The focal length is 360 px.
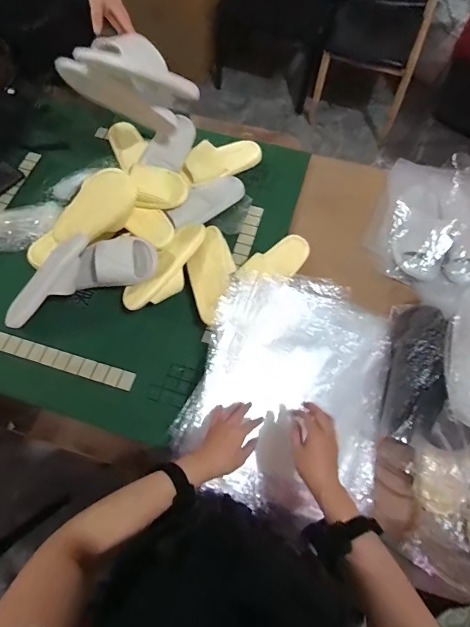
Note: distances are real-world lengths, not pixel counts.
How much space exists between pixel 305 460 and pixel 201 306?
375 mm

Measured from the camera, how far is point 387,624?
0.395m

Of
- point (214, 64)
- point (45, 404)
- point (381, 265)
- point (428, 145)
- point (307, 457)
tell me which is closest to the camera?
point (307, 457)

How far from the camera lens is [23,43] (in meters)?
0.983

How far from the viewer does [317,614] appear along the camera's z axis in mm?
423

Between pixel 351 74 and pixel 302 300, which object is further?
pixel 351 74

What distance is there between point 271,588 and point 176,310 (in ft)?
1.718

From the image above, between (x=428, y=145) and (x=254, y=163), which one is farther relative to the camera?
(x=428, y=145)

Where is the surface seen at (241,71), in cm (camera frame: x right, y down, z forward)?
(3.5, -125.3, 188.6)

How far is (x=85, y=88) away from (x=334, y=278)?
2.444 feet

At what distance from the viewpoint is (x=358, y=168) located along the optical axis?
3.344 ft

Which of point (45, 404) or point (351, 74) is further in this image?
point (351, 74)

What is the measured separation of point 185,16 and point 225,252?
1587 mm

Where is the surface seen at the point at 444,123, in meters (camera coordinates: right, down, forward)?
(0.907, -0.823, 1.575)

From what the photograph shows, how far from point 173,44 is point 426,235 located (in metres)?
1.656

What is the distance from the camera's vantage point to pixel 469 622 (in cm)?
61.0

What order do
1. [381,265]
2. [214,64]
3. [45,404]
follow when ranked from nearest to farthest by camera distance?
1. [45,404]
2. [381,265]
3. [214,64]

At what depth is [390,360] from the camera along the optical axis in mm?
718

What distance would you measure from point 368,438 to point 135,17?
2.023 m

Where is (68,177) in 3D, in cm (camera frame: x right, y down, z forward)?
(-42.8, -35.0, 93.8)

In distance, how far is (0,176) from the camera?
3.145ft

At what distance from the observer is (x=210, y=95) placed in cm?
193.2

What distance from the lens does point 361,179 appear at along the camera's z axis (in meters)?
1.013
